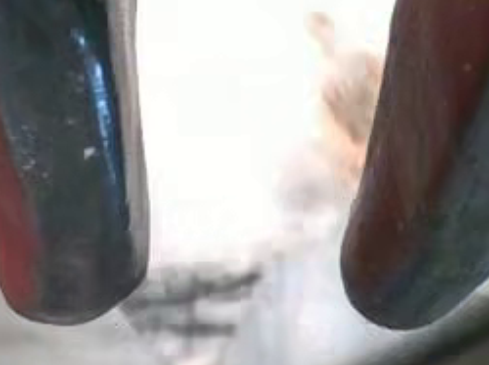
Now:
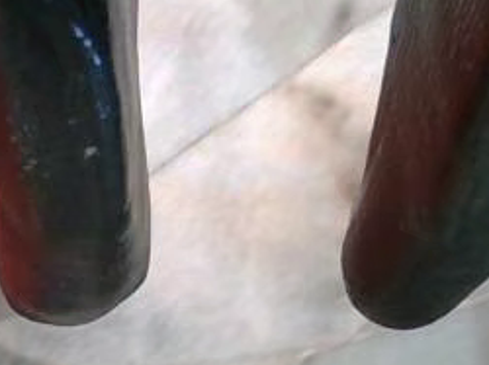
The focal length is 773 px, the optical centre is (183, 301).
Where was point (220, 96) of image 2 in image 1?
[221, 7]
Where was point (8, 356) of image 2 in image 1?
hidden
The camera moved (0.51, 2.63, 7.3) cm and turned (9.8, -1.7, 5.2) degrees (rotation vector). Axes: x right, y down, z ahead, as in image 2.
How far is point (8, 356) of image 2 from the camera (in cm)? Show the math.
Same point in image 1: hidden, so can't triangulate
Depth ~ 71.0 cm
